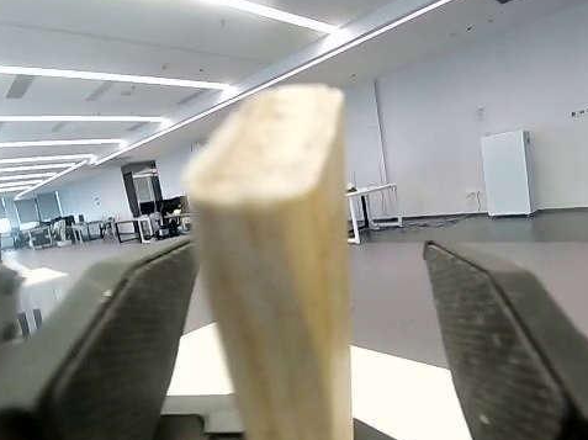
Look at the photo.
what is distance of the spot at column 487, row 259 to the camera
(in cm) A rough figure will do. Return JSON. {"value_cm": 8}
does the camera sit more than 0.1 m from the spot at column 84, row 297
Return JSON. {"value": false}
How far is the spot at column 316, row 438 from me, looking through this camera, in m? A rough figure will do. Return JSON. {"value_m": 0.08}
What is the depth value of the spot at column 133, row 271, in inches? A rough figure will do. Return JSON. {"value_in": 3}
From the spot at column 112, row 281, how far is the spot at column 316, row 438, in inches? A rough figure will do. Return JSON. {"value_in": 2}
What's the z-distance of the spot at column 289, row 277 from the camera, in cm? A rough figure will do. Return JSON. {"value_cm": 6}
